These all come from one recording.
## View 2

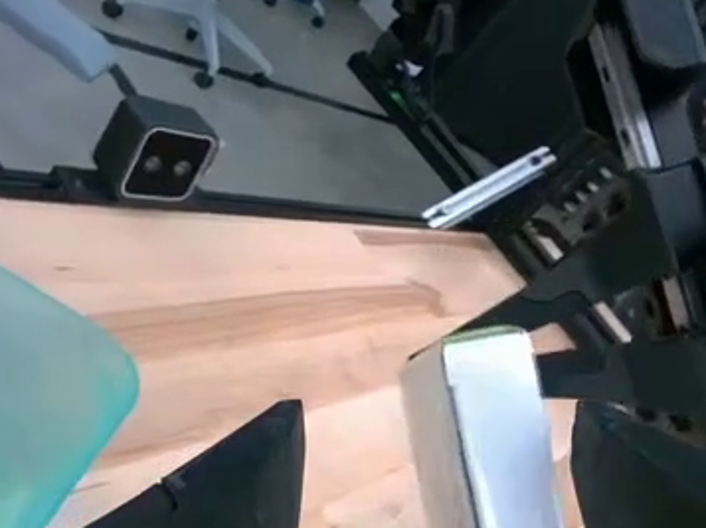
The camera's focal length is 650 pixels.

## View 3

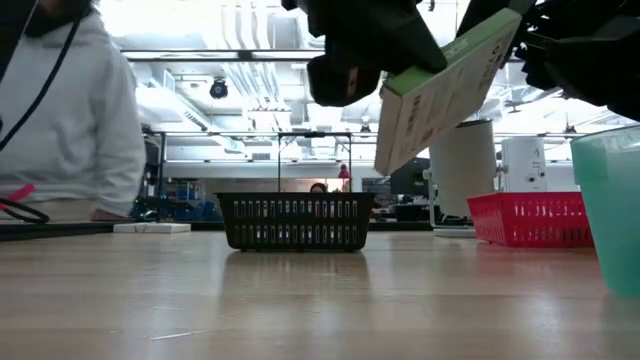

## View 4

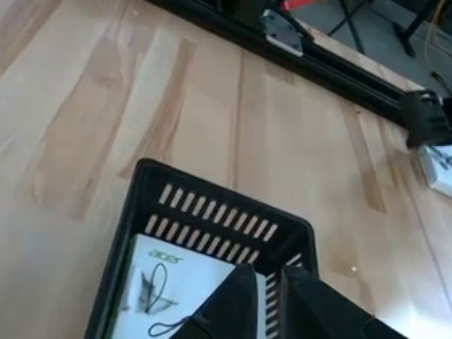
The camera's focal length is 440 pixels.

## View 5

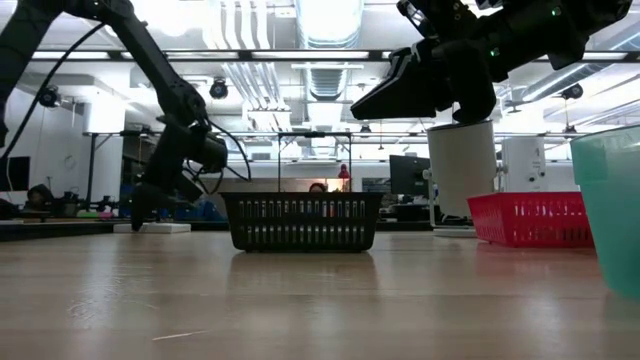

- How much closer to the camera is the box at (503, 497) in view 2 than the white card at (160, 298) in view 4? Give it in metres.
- 0.117 m
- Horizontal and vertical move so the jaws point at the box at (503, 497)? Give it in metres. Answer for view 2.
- right: 0.009 m, down: 0.012 m
